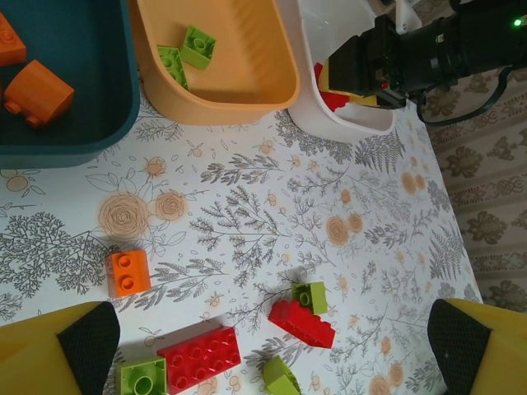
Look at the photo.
**If I drag the small orange lego at <37, 94> straight toward the green brick at <310, 295>, which way does it move in the image, left or right?**
right

**If a plate must go to the right of both the green brick at <310, 295> and the small orange lego at <37, 94> in the image, which one must it go beside, the small orange lego at <37, 94> or the green brick at <310, 295>?**
the green brick

**Would it be wrong to say the gripper is to the right of the orange brick at <15, 43> in the wrist camera image?**
no

